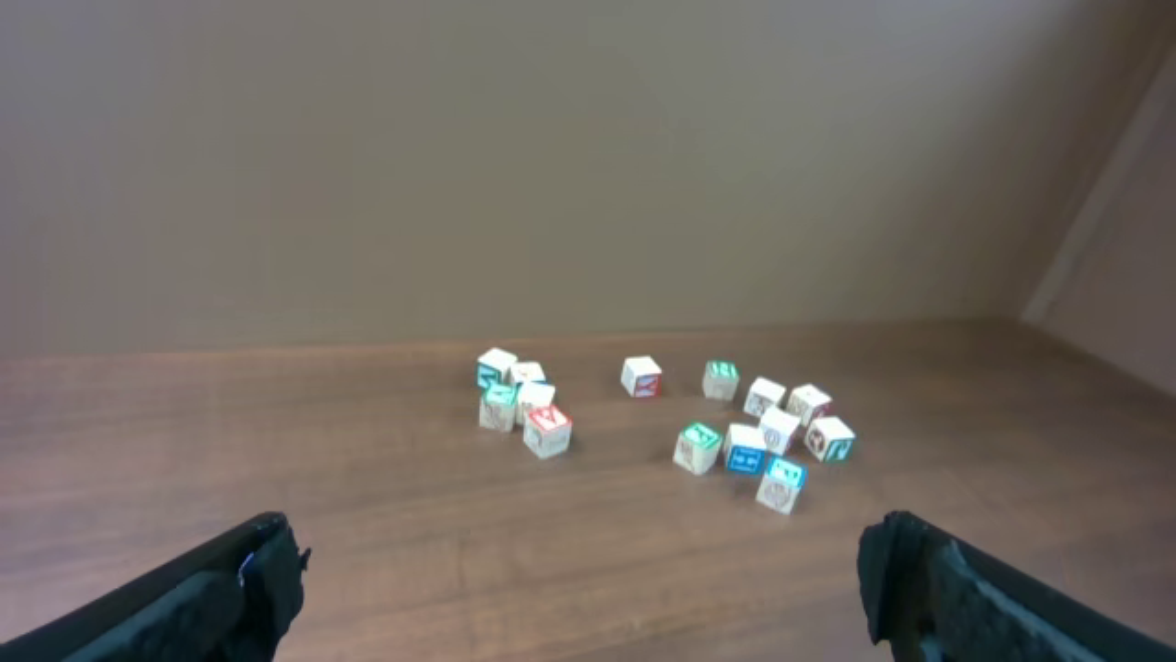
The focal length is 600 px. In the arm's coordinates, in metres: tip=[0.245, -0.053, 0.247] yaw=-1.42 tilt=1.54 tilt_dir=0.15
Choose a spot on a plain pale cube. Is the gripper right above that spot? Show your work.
Plain pale cube: pixel (695, 453)
Where the gripper would land: below the image
Error right in the image ~ 0.125 m
Error up in the image ~ 0.336 m
Image right, in the arm's axes = (cos(yaw), sin(yaw)) = (cos(-1.42), sin(-1.42)) = (0.150, -0.989)
Image up, in the arm's axes = (-sin(yaw), cos(yaw)) = (0.989, 0.150)
Move = error right * image right + error up * image up = 0.125 * (0.150, -0.989) + 0.336 * (0.989, 0.150) = (0.351, -0.073) m
Target = tip + move = (0.245, -0.053) + (0.351, -0.073) = (0.596, -0.126) m
Distance to move = sqrt(0.351**2 + (-0.073)**2) = 0.359 m
Lined up (within 0.02 m)? 0.359 >= 0.02, so no
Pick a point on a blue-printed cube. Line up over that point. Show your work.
Blue-printed cube: pixel (745, 449)
Where the gripper would land: below the image
Error right in the image ~ 0.168 m
Error up in the image ~ 0.342 m
Image right, in the arm's axes = (cos(yaw), sin(yaw)) = (cos(-1.42), sin(-1.42)) = (0.150, -0.989)
Image up, in the arm's axes = (-sin(yaw), cos(yaw)) = (0.989, 0.150)
Move = error right * image right + error up * image up = 0.168 * (0.150, -0.989) + 0.342 * (0.989, 0.150) = (0.363, -0.115) m
Target = tip + move = (0.245, -0.053) + (0.363, -0.115) = (0.608, -0.168) m
Distance to move = sqrt(0.363**2 + (-0.115)**2) = 0.381 m
Lined up before the move (within 0.02 m)? 0.381 >= 0.02, so no
